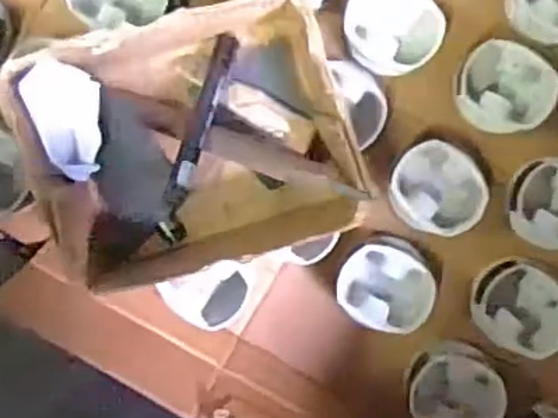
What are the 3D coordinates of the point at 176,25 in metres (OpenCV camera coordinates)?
(-0.067, -0.123, 0.535)

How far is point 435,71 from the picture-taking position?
2.149 feet

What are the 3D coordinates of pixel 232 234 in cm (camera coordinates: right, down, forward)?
(-3.6, 2.0, 64.4)

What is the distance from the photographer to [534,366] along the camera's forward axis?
66.2 cm

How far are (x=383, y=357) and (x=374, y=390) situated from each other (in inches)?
1.20

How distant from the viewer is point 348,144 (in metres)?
0.53

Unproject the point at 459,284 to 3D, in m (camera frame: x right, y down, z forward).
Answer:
(0.157, 0.066, 0.682)

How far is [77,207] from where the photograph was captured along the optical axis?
56.0 centimetres

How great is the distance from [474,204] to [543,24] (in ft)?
0.51

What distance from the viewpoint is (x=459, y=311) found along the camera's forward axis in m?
0.68

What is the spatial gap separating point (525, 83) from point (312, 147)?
182 mm

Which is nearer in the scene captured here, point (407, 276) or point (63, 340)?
point (63, 340)

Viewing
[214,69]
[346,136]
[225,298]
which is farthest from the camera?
[225,298]

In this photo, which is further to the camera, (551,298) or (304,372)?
(304,372)

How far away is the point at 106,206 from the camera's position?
2.003 feet

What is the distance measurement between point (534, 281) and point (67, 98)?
1.263 ft

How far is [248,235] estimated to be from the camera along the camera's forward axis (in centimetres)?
65.0

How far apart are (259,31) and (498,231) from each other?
10.41 inches

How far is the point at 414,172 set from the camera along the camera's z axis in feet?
2.13

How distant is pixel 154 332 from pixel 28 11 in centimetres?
28.6

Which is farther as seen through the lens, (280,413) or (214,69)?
(280,413)

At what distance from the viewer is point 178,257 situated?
63.9 centimetres

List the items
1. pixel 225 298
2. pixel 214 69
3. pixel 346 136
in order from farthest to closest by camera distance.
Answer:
pixel 225 298 > pixel 214 69 > pixel 346 136
